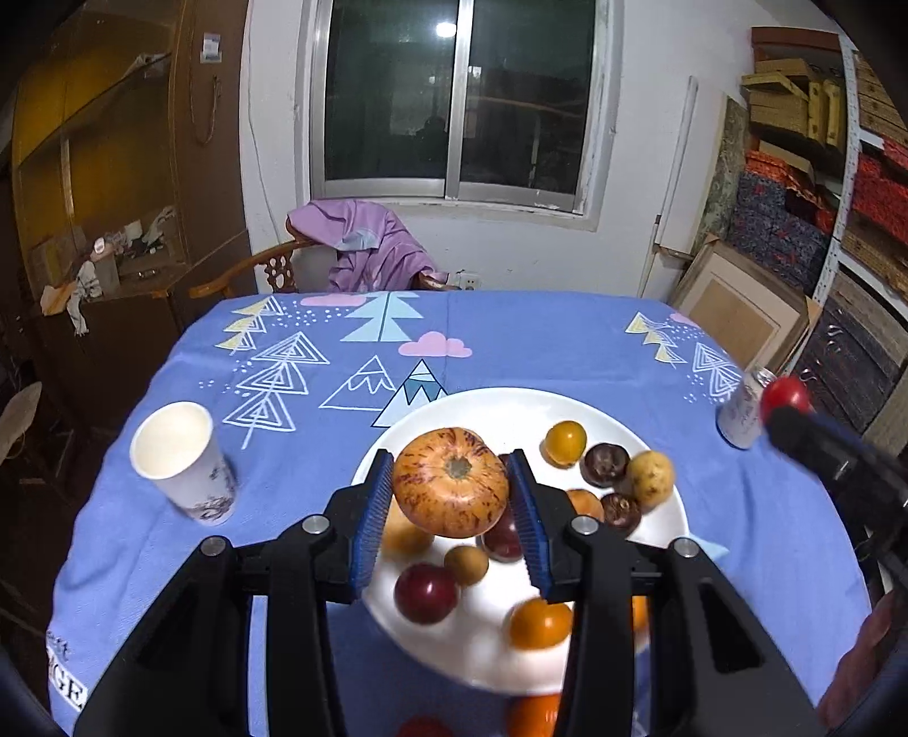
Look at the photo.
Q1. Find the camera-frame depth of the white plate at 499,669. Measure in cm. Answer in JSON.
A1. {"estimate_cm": 14.8}

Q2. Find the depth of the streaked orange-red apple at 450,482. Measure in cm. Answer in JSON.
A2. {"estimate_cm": 10.4}

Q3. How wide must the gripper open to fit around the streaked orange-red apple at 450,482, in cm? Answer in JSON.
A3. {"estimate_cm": 3.7}

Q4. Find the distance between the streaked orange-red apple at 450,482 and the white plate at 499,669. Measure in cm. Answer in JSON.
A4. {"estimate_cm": 14.9}

